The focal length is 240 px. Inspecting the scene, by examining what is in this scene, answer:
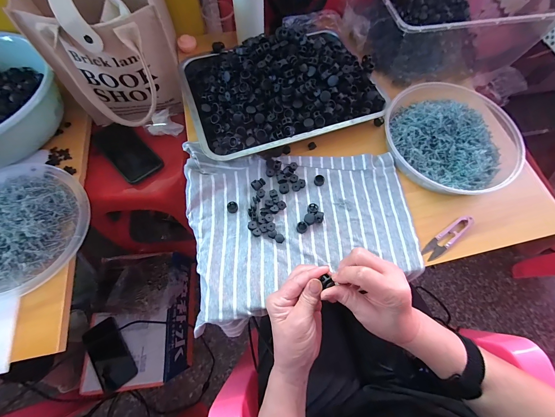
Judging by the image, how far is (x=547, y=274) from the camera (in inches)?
33.38

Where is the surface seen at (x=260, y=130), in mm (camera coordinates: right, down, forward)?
(-29, -128, 400)

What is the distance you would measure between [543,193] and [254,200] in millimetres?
495

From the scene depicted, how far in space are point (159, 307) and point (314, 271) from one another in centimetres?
52.9

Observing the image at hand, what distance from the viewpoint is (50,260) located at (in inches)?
15.40

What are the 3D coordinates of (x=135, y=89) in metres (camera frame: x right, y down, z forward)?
(-0.275, -0.230, 0.472)

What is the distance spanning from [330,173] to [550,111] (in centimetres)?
125.6

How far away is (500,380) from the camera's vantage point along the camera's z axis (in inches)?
10.67

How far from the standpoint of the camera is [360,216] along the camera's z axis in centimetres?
39.3

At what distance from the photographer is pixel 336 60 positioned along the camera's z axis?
15.93 inches

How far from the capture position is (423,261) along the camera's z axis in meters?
0.369

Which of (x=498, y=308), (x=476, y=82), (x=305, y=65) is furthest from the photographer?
(x=498, y=308)

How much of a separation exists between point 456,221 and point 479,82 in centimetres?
35.8

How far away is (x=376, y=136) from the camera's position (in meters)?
0.467

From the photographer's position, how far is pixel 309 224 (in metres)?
0.381

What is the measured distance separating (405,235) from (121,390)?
0.732m

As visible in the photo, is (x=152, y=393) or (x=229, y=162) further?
(x=152, y=393)

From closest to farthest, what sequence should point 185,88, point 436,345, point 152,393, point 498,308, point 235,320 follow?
point 436,345
point 235,320
point 185,88
point 152,393
point 498,308

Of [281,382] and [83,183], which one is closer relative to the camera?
[281,382]

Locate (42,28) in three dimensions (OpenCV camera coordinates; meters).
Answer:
(-0.340, -0.260, 0.353)

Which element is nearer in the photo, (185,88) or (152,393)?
(185,88)

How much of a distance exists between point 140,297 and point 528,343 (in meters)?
0.786

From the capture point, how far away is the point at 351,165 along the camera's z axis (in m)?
0.426
